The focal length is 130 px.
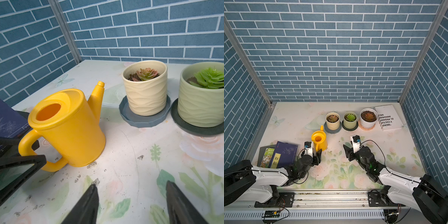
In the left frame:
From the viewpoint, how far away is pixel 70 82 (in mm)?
639

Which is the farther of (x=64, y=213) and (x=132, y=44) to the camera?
(x=132, y=44)

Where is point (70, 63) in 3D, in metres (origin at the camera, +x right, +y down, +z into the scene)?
(-0.247, -0.273, 0.820)

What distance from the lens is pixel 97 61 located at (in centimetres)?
74.6

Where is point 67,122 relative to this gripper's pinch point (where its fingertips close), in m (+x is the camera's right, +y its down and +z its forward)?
(-0.080, -0.038, 0.111)

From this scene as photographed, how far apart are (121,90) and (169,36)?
285 mm

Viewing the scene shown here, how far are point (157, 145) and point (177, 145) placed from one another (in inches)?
1.63

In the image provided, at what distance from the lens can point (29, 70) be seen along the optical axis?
686mm

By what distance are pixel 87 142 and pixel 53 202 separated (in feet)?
0.383

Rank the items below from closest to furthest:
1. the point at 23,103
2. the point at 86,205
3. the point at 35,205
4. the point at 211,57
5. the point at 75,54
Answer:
the point at 86,205 < the point at 35,205 < the point at 211,57 < the point at 23,103 < the point at 75,54

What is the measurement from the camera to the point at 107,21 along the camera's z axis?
0.596 metres

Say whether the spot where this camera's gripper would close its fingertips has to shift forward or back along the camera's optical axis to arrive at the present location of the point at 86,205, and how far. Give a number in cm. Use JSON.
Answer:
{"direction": "back", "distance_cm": 2.0}

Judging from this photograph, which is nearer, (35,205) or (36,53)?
(35,205)

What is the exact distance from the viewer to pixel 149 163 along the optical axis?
0.780 ft

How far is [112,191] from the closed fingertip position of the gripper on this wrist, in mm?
152

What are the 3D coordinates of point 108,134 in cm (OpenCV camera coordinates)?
(-0.6, 5.4, 32.2)

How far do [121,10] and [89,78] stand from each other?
0.967 ft

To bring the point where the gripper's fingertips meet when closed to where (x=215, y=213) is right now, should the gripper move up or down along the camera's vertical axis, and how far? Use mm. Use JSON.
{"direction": "down", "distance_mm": 81}

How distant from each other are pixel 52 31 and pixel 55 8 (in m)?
0.098

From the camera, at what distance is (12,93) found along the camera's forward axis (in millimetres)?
660

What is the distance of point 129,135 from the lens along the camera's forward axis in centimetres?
29.9

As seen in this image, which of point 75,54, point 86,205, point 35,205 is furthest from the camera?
point 75,54

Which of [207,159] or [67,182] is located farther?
[67,182]

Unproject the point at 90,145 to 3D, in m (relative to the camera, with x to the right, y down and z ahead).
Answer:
(-0.040, 0.062, 0.253)

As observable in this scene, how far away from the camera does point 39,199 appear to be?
0.254m

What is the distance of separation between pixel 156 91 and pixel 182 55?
1.118ft

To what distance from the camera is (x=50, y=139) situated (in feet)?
0.716
